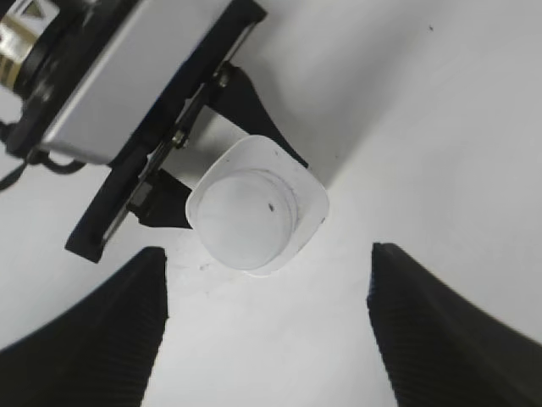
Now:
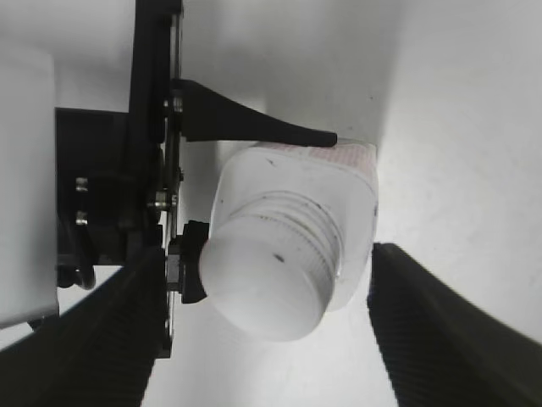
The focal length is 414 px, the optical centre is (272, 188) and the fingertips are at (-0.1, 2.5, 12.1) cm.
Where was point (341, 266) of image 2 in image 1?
[290, 241]
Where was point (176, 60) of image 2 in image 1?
[235, 50]
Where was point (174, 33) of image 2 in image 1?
[245, 31]
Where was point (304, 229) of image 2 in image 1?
[287, 201]
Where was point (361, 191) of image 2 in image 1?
[322, 202]
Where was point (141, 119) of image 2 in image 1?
[194, 74]
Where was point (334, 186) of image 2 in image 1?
[308, 189]
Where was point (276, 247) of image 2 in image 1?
[272, 200]
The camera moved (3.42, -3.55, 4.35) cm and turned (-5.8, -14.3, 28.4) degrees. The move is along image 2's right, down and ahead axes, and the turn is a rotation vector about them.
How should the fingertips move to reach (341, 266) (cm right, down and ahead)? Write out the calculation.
In image 1: (290, 241)
Lens distortion: small
Without the rotation = (290, 241) rotated by (5.8, 14.3, -28.4) degrees = (406, 160)
Parallax in y = 160 - 266 = -106 px
Pixels from centre = 160 - 188 = -28 px
Depth = (focal length * move down - pixels from centre * move ahead) / parallax = (414 * (-3.55) - (-28) * 4.35) / (-106) = (-1469.7 - (-121.8)) / (-106) = -1347.9 / (-106) = 12.7 cm
Right of the camera = (x - centre x) * depth / focal length = (341 - 272) * 12.7 / 414 = 2.1 cm
Down from the camera = (y - centre y) * depth / focal length = (266 - 188) * 12.7 / 414 = 2.4 cm
Offset = (right, down, depth) - fingertips = (2.1, 2.4, 12.7) - (-0.1, 2.5, 12.1) = (2.2, -0.1, 0.6) cm
Would the fingertips close on that exact spot? maybe
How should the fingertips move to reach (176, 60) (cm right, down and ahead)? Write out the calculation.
In image 1: (235, 50)
Lens distortion: small
Without the rotation = (235, 50) rotated by (5.8, 14.3, -28.4) degrees = (262, 15)
Parallax in x = 262 - 176 = 86 px
Pixels from centre = 262 - 272 = -10 px
Depth = (focal length * move right - pixels from centre * move ahead) / parallax = (414 * 3.42 - (-10) * 4.35) / 86 = (1415.88 - (-43.5)) / 86 = 1459.38 / 86 = 17.0 cm
Right of the camera = (x - centre x) * depth / focal length = (176 - 272) * 17.0 / 414 = -3.9 cm
Down from the camera = (y - centre y) * depth / focal length = (60 - 188) * 17.0 / 414 = -5.3 cm
Offset = (right, down, depth) - fingertips = (-3.9, -5.3, 17.0) - (-0.1, 2.5, 12.1) = (-3.8, -7.8, 4.9) cm
Would the fingertips close on that exact spot? no
